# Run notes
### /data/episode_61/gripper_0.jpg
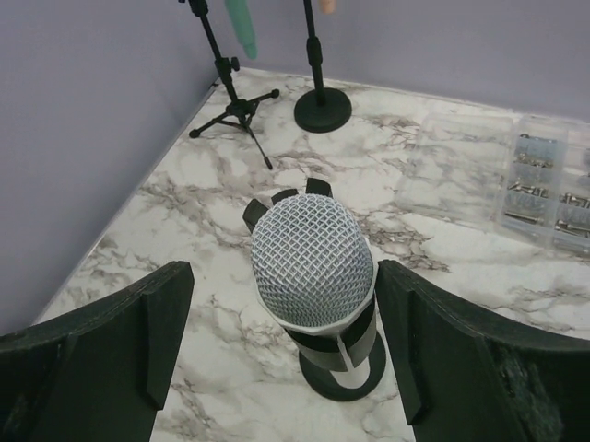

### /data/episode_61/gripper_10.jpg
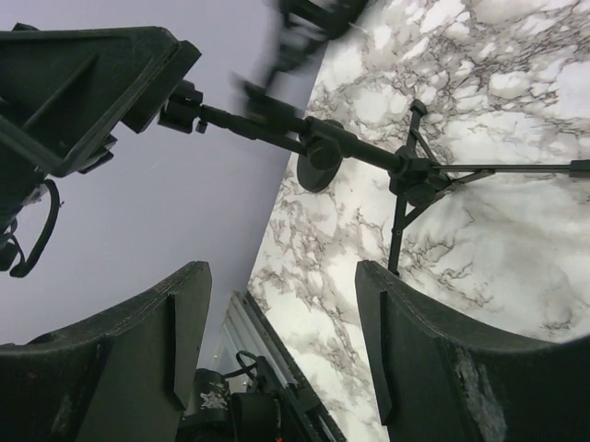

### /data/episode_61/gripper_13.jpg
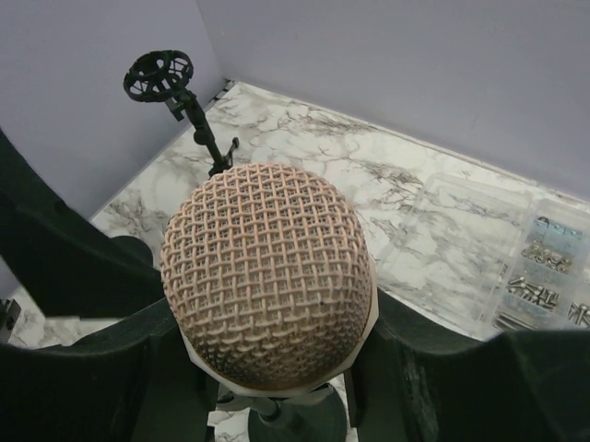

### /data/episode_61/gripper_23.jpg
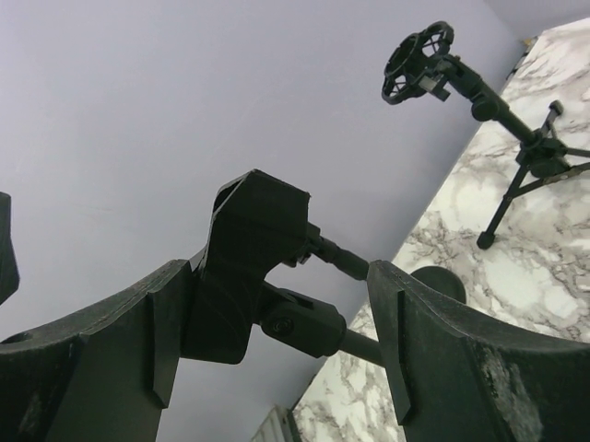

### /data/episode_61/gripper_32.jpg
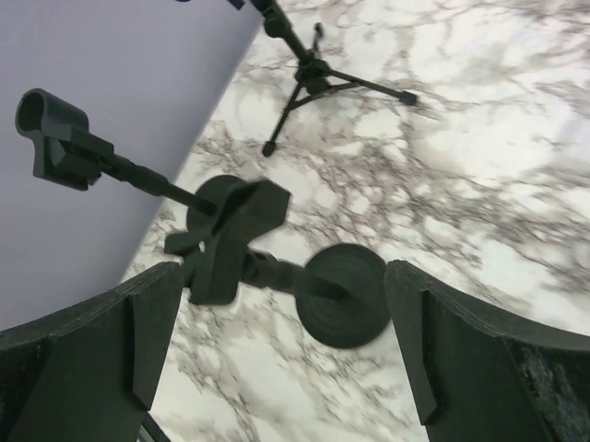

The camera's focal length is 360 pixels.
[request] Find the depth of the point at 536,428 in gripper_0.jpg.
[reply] 5.7 centimetres
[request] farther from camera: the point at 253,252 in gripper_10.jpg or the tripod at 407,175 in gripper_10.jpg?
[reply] the point at 253,252 in gripper_10.jpg
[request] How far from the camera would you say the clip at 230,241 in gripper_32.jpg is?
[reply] 19.8 centimetres
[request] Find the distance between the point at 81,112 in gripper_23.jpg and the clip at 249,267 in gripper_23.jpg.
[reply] 43.0 centimetres
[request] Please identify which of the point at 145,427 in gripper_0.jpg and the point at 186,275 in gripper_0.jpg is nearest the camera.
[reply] the point at 145,427 in gripper_0.jpg
